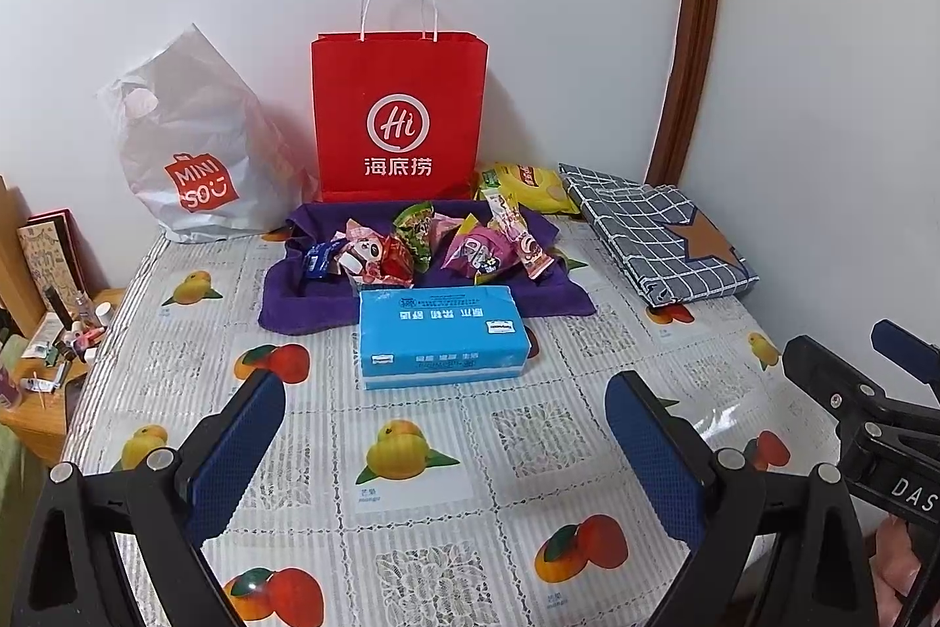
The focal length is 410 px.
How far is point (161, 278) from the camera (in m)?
0.46
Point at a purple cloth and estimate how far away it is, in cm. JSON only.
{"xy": [296, 306], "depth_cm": 40.5}
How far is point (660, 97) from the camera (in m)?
0.71
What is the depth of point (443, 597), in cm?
21.8
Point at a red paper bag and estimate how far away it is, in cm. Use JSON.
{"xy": [395, 99], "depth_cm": 50.0}
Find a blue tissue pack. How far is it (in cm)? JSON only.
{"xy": [424, 336], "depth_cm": 35.5}
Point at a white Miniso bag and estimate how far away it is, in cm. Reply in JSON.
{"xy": [201, 152], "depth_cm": 43.3}
